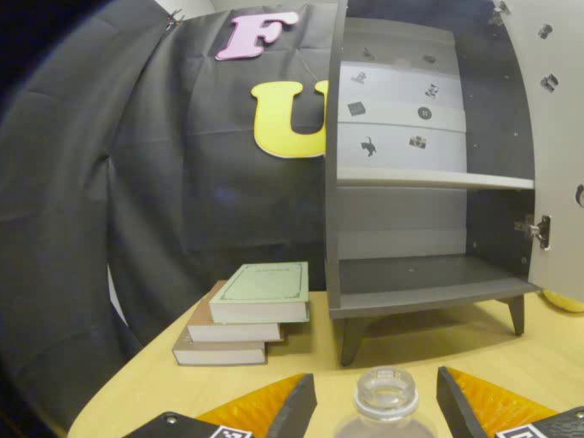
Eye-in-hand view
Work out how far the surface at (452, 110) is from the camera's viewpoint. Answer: about 60.7 centimetres
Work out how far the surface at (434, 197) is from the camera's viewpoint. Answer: about 61.9 centimetres
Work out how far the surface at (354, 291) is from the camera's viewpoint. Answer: about 43.1 centimetres
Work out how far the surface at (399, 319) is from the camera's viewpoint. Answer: about 53.8 centimetres
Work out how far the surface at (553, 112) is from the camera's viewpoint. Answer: about 26.0 centimetres
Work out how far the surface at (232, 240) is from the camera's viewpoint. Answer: about 85.4 centimetres
